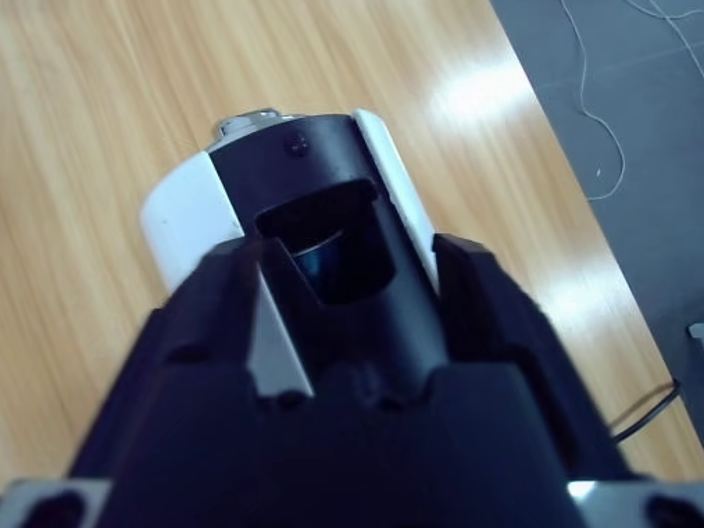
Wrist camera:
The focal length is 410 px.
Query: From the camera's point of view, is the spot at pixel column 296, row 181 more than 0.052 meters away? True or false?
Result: true
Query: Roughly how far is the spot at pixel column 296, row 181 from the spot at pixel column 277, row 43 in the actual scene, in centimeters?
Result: Best guess: 31.7 centimeters.
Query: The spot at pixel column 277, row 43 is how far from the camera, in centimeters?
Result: I'd estimate 37.8 centimeters.
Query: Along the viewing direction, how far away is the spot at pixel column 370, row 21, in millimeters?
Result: 416 millimeters or so.
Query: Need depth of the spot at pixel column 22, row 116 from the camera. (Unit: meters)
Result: That's 0.299 meters.
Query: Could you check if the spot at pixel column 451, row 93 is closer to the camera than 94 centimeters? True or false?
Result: true
